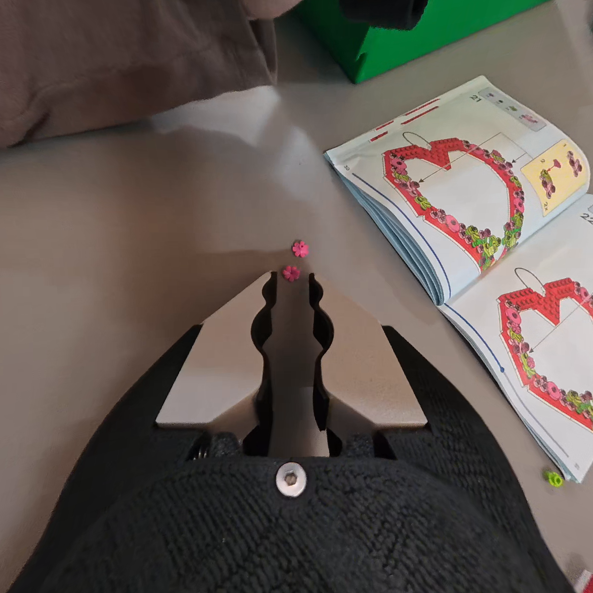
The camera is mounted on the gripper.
**Question:** Find the depth of the pink flower stud at column 291, row 273.
**Answer:** 15.7 centimetres

**Question:** How long would a straight line from the point at column 50, row 194 to the grey table at column 117, row 256 be?
**Answer:** 5.3 centimetres

**Question:** For this image, determine the depth of the open instruction booklet at column 487, row 256.
**Answer:** 16.9 centimetres

**Question:** Who's closer to the camera, the point at column 12, row 104 or the point at column 224, row 119?
**Answer:** the point at column 12, row 104

**Question:** depth of the grey table at column 117, row 256
**Answer:** 14.4 centimetres

**Question:** depth of the point at column 51, row 209
**Answer:** 14.4 centimetres

**Question:** So how far away from us is the point at column 50, row 194 in this picture?
**Answer:** 14.6 centimetres

**Question:** Farther one, the point at column 508, row 172 or the point at column 25, row 546?
**Answer:** the point at column 508, row 172

